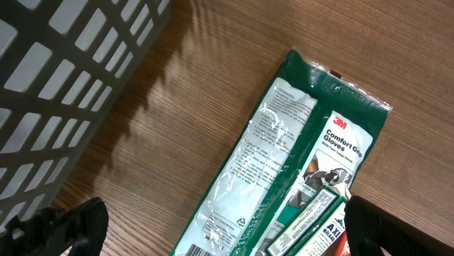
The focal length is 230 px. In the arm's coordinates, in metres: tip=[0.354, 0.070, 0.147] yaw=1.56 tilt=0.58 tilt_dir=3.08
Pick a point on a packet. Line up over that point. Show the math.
Packet: pixel (252, 185)
Going straight down, the gripper lands at: (222, 179)
Offset right in the image ≈ 0.031 m
Offset up in the image ≈ -0.006 m
Image right, in the arm's axes = (cos(yaw), sin(yaw)) = (cos(1.56), sin(1.56)) = (0.011, 1.000)
Image up, in the arm's axes = (-sin(yaw), cos(yaw)) = (-1.000, 0.011)
Move = offset right × image right + offset up × image up = 0.031 × (0.011, 1.000) + (-0.006) × (-1.000, 0.011) = (0.006, 0.031) m
Goal = tip + move = (0.354, 0.070) + (0.006, 0.031) = (0.360, 0.101) m
Distance to move = √(0.006² + 0.031²) = 0.032 m
Lined up before moving (within 0.02 m)? 0.032 ≥ 0.02, so no
